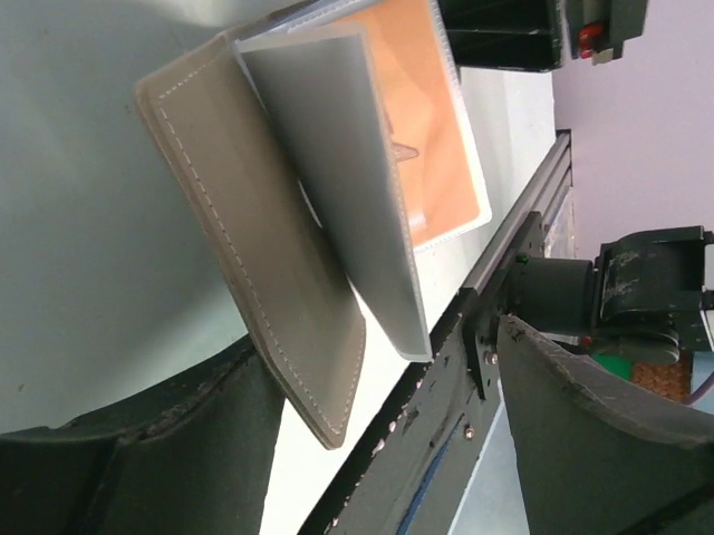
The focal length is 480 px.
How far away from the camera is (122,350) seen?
0.427ft

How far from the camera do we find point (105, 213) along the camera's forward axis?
0.125 metres

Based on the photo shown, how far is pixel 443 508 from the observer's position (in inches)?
11.99

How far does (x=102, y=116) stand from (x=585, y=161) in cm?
62.4

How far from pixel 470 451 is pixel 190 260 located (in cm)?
27.1

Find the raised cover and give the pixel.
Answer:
(308,346)

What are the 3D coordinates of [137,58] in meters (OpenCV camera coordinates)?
(-0.057, -0.054, 0.129)

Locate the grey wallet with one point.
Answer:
[247, 223]

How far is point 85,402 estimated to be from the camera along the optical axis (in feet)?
0.404

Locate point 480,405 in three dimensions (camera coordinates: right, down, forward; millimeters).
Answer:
(92, 103, 349)

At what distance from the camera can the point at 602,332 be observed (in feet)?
1.100

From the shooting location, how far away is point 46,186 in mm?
113

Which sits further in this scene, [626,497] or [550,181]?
[550,181]

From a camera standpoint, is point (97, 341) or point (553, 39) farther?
point (553, 39)

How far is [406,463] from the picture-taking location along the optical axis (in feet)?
0.862

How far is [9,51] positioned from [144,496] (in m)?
0.097

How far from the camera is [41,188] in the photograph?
0.113 metres

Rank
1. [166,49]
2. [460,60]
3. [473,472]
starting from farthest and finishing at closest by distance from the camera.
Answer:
[473,472] → [460,60] → [166,49]

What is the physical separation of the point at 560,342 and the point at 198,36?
0.343 metres
